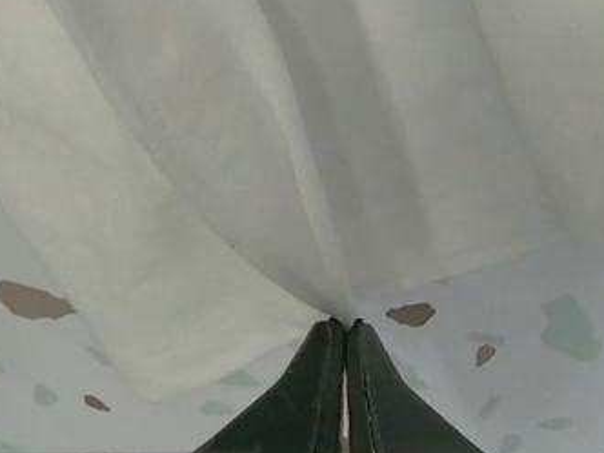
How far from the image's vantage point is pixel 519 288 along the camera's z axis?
0.589 feet

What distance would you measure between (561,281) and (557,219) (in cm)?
2.2

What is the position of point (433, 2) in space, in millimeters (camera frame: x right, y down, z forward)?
(25, -43, 137)

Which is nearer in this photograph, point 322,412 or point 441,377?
point 322,412

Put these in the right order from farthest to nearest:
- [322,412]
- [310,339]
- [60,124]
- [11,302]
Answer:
[11,302]
[60,124]
[310,339]
[322,412]

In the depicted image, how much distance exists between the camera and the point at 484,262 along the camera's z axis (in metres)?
0.173

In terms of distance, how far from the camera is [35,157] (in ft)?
0.527

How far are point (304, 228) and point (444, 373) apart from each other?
69 millimetres

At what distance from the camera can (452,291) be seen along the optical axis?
18.2cm

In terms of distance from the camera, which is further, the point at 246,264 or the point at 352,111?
the point at 246,264

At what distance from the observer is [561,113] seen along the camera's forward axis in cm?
14.3

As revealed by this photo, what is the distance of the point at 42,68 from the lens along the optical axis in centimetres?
14.8

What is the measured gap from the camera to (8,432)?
234mm

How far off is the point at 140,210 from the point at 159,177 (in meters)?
0.010

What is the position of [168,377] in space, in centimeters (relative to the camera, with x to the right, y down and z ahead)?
(-3.6, 4.1, 19.7)

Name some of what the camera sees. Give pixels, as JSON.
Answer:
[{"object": "hem", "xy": [301, 261]}]

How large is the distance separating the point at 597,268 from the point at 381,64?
0.078 meters

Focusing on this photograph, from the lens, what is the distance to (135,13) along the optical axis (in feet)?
0.447
